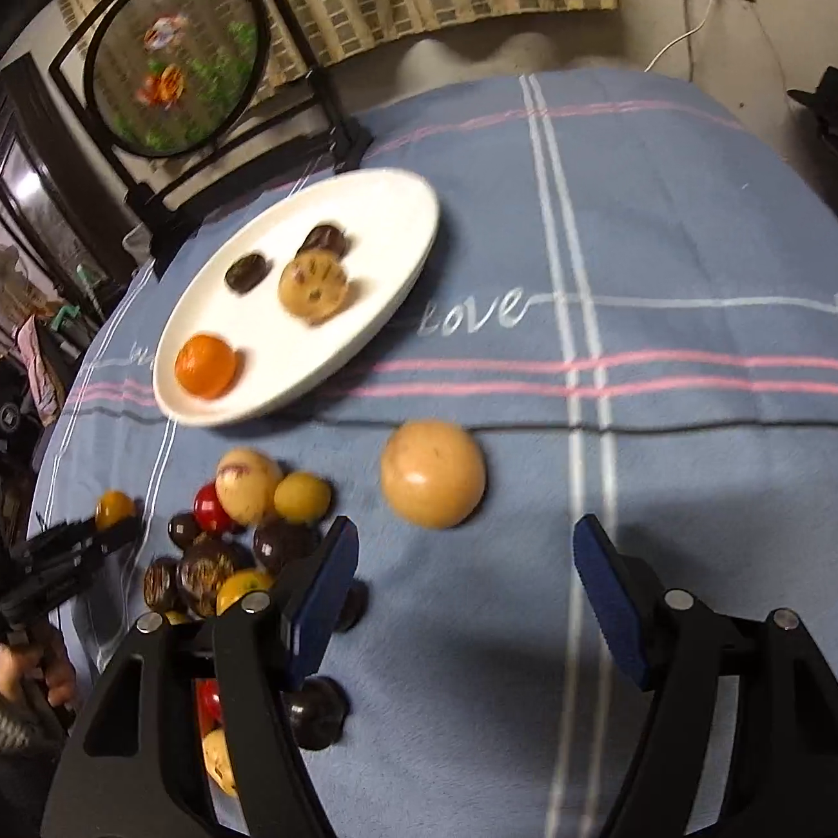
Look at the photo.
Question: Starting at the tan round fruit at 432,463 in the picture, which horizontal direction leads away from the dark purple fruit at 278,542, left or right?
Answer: right

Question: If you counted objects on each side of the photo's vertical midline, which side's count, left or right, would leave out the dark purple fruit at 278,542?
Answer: right

